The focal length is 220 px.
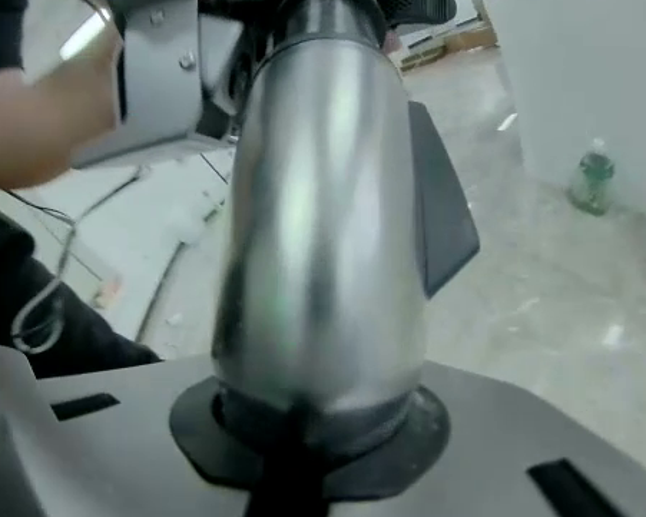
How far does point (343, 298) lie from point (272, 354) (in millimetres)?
48

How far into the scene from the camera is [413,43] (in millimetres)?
3147

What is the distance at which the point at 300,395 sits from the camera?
0.406 feet

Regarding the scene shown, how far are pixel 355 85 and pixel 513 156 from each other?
3.321ft

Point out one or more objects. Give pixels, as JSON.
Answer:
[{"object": "green bottle", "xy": [590, 179]}]

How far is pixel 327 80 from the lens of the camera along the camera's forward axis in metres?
0.092

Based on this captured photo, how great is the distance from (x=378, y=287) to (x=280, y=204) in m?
0.063

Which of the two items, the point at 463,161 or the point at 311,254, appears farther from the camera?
the point at 463,161

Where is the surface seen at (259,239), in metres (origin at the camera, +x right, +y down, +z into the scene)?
(-0.031, -0.009, 0.104)

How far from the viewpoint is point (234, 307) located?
0.109 m

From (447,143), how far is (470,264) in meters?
0.811

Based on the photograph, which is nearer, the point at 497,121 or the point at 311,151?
the point at 311,151

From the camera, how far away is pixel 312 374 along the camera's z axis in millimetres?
119

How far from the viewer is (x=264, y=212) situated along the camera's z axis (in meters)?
0.103

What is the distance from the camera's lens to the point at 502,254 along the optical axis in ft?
1.698

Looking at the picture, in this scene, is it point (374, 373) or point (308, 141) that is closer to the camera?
point (308, 141)

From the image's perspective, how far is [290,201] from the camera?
0.330 ft

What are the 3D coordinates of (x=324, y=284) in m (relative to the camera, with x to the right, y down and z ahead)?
(0.001, 0.012, 0.103)
